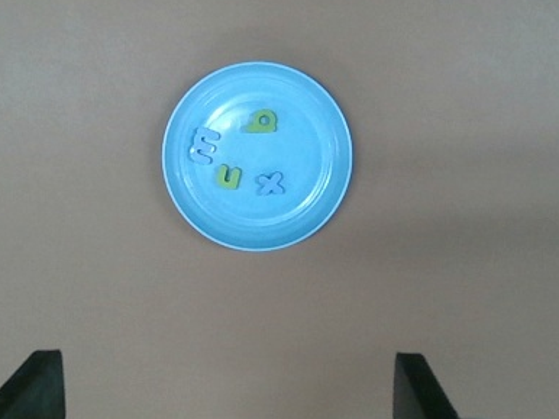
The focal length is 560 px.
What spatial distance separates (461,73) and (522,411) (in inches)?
15.72

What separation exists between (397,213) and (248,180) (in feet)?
0.558

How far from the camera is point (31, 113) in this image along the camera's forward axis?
592 mm

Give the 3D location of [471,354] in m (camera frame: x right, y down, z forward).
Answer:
(0.221, 0.166, 0.663)

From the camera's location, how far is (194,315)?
640mm

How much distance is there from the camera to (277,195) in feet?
2.010

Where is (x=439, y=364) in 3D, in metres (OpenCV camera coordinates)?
(0.184, 0.178, 0.663)

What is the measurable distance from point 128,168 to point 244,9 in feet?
0.697

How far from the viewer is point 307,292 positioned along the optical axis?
64.1 centimetres

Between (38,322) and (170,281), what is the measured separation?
157mm

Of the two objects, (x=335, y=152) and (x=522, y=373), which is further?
(x=522, y=373)

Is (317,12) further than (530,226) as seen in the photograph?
No

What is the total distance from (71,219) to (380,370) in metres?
0.389

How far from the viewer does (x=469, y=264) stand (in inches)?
25.36

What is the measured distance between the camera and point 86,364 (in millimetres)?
645

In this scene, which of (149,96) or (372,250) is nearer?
(149,96)

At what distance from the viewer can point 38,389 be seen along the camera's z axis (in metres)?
0.136

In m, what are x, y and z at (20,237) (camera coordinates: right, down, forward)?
(-0.286, 0.030, 0.615)

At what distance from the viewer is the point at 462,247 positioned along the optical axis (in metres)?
0.640

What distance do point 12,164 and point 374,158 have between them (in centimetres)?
39.6

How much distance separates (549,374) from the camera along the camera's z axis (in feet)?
2.203
